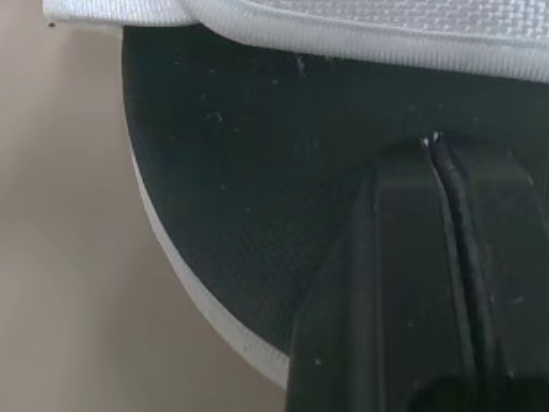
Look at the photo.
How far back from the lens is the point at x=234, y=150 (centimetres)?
10.4 centimetres
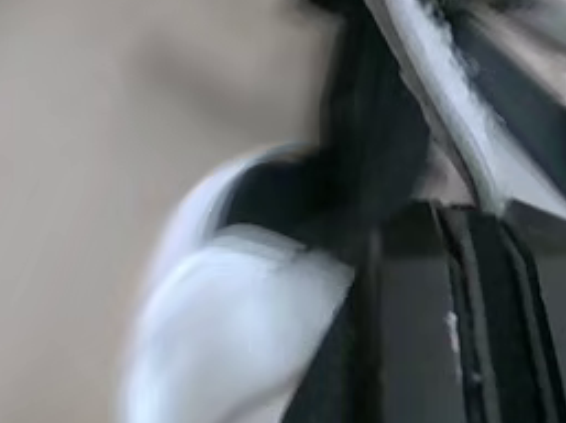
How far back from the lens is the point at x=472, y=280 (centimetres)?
7.2 centimetres
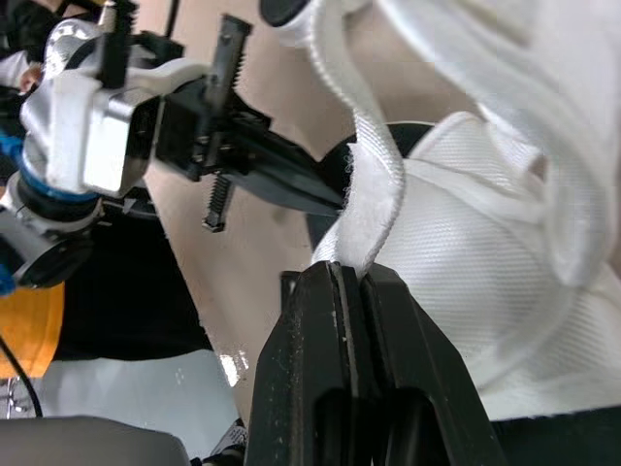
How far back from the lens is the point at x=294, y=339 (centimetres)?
6.3 centimetres
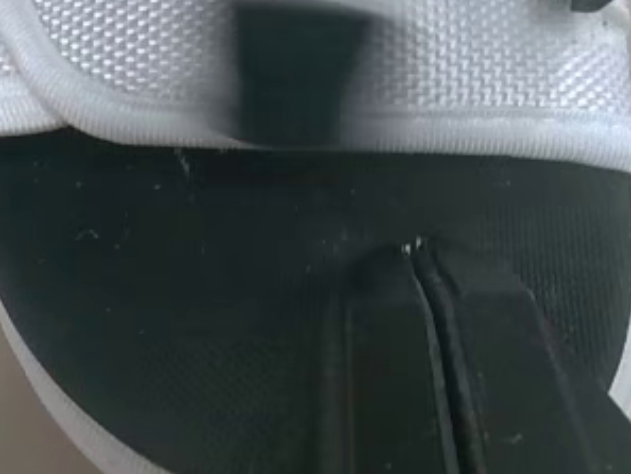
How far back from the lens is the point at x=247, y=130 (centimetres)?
9.4 centimetres
